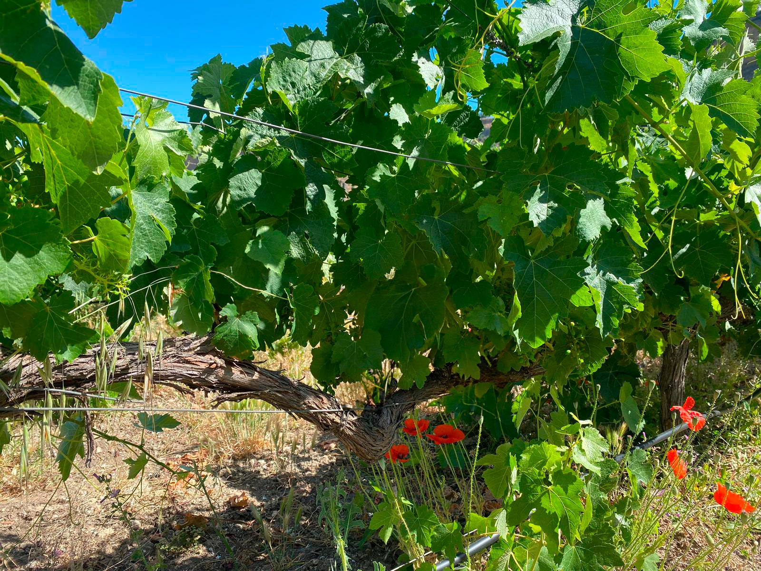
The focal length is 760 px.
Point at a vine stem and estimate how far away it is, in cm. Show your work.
Pixel: (691, 164)
Edges: (627, 94), (758, 239)
Size in the image = √((758 - 627)² + (239 - 94)²) = 195 px
True size ≈ 30.0 cm
Distance from the camera = focal length × true size / size in the image = 760 × 30.0 / 195 = 116.9 cm
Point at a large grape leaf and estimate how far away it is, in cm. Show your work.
Pixel: (544, 289)
Edges: (541, 253), (547, 339)
Size in the image = √((547 - 541)² + (339 - 253)²) = 86 px
True size ≈ 12.9 cm
Distance from the camera = focal length × true size / size in the image = 760 × 12.9 / 86 = 114.0 cm
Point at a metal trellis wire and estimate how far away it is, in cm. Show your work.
Pixel: (310, 136)
Edges: (121, 91), (502, 173)
Size in the image = √((502 - 121)² + (173 - 91)²) = 390 px
True size ≈ 53.1 cm
Distance from the camera = focal length × true size / size in the image = 760 × 53.1 / 390 = 103.5 cm
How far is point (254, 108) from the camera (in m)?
1.13
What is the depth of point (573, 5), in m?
1.01
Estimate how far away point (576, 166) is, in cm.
111.4
